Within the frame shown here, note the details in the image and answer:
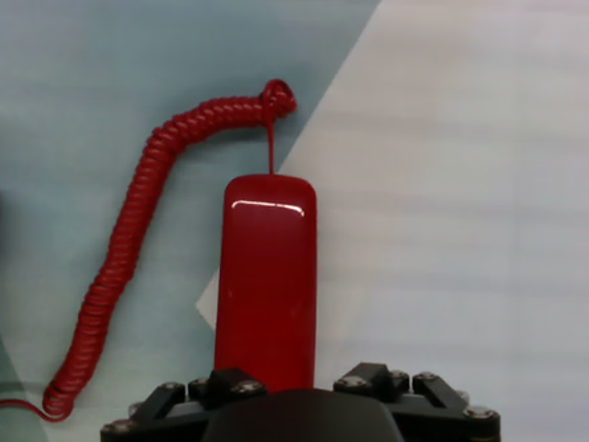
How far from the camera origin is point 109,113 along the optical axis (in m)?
0.290

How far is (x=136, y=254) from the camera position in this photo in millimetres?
293

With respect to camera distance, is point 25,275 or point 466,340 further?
point 466,340

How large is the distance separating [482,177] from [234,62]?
0.464ft

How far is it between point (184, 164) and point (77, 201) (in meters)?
0.055

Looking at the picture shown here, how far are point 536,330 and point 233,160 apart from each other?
7.54 inches

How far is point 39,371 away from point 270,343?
0.121 m

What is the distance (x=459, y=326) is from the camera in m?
0.326

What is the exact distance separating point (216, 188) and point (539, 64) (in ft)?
0.586

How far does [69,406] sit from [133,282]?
69 mm

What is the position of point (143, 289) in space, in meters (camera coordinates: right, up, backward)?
(-0.076, -0.035, -0.304)

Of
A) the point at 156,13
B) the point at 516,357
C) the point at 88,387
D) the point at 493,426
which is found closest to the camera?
the point at 493,426

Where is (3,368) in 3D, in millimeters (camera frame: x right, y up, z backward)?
(-145, -74, -302)

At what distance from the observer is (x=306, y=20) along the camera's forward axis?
294 mm

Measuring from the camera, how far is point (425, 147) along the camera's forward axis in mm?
309

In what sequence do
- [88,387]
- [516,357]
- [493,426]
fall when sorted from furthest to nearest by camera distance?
1. [516,357]
2. [88,387]
3. [493,426]

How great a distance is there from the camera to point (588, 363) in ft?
1.110

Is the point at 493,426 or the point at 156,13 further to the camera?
the point at 156,13

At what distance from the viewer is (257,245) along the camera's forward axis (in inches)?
10.92

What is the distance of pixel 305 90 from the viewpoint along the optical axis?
0.299 meters

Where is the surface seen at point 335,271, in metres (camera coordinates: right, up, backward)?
(0.022, -0.027, -0.314)

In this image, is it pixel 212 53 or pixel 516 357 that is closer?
pixel 212 53

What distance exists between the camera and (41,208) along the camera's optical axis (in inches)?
11.53
